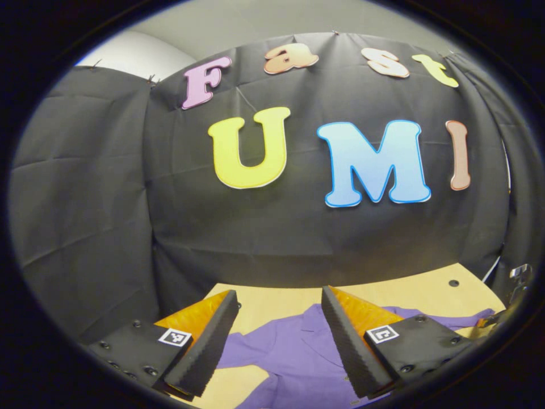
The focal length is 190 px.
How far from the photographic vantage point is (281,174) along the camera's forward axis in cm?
65.9

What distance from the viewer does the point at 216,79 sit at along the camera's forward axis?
2.438 feet

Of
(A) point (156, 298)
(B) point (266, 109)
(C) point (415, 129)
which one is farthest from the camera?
(A) point (156, 298)

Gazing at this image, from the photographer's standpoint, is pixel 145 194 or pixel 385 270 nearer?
pixel 385 270

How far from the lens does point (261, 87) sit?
675 millimetres

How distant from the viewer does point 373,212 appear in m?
0.555

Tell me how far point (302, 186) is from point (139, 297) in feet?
3.545

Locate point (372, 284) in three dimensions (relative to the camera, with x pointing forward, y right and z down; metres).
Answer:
(0.580, 0.400, 0.363)

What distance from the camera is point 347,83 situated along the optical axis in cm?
52.2

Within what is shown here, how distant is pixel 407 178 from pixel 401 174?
0.033 metres

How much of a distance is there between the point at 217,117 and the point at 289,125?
1.203ft

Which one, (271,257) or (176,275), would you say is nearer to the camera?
(271,257)

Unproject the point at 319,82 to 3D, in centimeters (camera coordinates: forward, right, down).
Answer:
(57.2, 18.8, -57.7)

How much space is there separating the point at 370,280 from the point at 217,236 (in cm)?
68.1

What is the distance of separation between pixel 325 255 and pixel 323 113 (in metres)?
0.604

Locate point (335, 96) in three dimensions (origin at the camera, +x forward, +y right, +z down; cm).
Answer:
(55.6, 23.8, -47.5)

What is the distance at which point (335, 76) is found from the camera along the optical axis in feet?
1.748

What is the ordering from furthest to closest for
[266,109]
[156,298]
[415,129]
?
[156,298], [266,109], [415,129]

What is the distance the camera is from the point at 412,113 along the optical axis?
1.514ft

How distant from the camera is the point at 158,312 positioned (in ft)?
2.495

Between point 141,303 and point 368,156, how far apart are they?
134.6 centimetres

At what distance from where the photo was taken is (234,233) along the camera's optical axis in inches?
28.32

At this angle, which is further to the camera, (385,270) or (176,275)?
(176,275)
